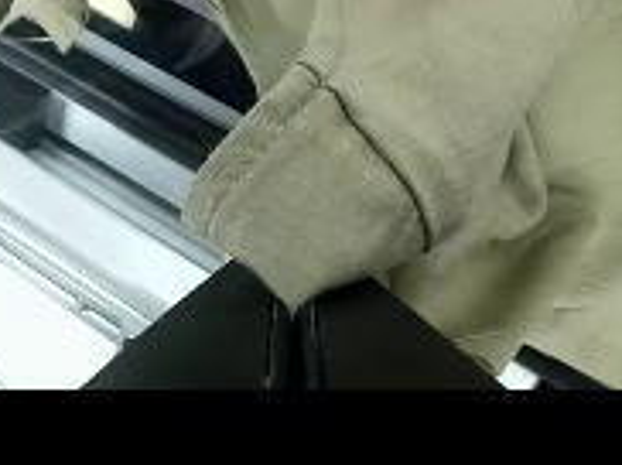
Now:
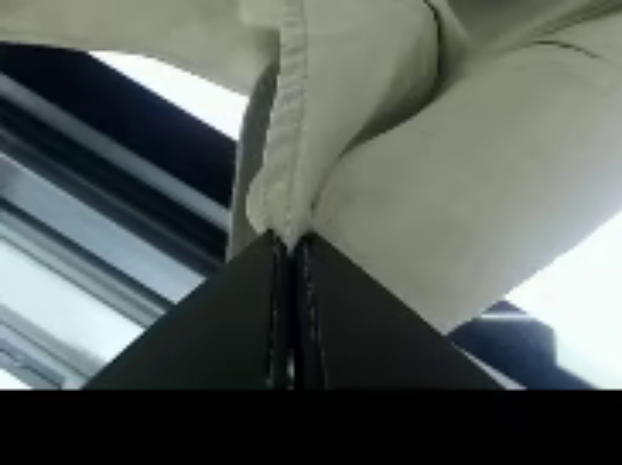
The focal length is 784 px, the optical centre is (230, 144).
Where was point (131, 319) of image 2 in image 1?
[186, 257]
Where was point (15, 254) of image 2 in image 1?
[74, 194]
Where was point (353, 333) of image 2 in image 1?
on the gripper
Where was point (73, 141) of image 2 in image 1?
[117, 71]
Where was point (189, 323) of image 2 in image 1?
on the gripper
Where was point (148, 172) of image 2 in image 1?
[190, 96]
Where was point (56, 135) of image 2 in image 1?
[101, 65]
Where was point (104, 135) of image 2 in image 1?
[145, 60]
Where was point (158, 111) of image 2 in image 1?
[193, 27]
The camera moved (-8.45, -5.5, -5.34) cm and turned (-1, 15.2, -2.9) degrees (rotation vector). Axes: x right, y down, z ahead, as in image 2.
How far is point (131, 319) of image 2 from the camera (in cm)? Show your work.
Same point in image 1: (186, 257)
Lens distortion: small
Without the rotation = (186, 257) rotated by (1, -15.2, 2.9) degrees = (-36, 241)
Shift in x = -36 - 131 = -167 px
Pixels from centre = -36 - 230 = -266 px
Depth = (focal length * move right - pixels from centre * move ahead) / shift = (784 * (-8.45) - (-266) * (-5.34)) / (-167) = (-6624.8 - 1420.44) / (-167) = -8045.24 / (-167) = 48.2 cm
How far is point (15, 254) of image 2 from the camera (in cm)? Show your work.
Same point in image 1: (74, 194)
Lens distortion: small
Without the rotation = (74, 194) rotated by (1, -15.2, 2.9) degrees = (-162, 170)
Shift in x = -162 - 15 = -177 px
Pixels from centre = -162 - 230 = -392 px
Depth = (focal length * move right - pixels from centre * move ahead) / shift = (784 * (-8.45) - (-392) * (-5.34)) / (-177) = (-6624.8 - 2093.28) / (-177) = -8718.08 / (-177) = 49.3 cm
